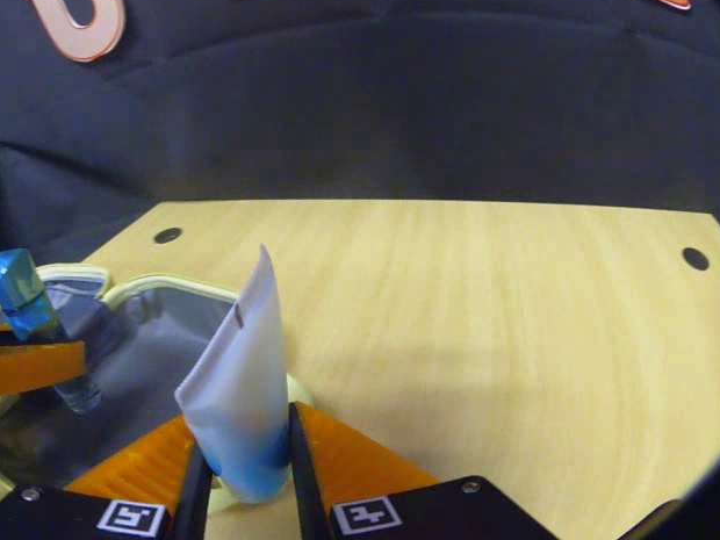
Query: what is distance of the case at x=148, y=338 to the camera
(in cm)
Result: 34.3
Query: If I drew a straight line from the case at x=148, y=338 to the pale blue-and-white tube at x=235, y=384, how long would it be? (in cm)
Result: 31.8
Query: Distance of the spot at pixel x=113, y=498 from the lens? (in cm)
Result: 6.1
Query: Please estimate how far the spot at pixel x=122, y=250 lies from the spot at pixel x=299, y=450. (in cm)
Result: 56.8
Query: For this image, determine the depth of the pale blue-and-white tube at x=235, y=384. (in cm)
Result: 9.2
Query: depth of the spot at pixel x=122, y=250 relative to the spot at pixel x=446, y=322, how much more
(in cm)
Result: 17.4
